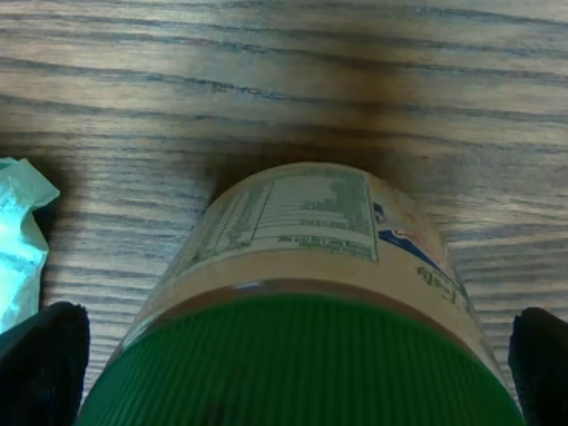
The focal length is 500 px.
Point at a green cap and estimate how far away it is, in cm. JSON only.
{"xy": [312, 360], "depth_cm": 6.1}
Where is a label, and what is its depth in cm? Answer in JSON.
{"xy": [312, 221], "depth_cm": 9.1}
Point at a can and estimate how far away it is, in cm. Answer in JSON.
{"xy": [304, 326], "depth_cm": 6.6}
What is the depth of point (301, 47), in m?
0.116
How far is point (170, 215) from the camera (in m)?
0.130
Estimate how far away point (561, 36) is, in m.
0.112
